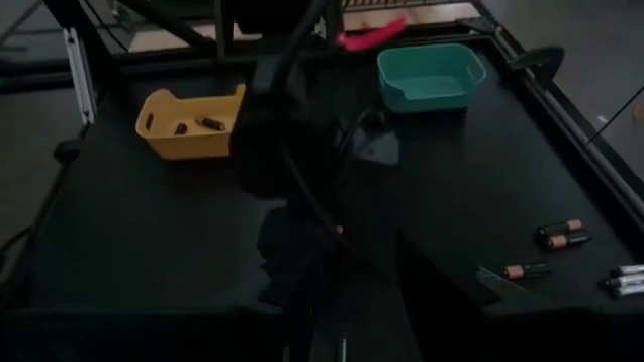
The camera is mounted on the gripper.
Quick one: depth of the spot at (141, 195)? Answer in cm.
44.8

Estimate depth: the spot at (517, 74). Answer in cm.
55.6

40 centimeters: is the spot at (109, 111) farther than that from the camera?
yep

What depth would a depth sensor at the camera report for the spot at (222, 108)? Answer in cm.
51.3

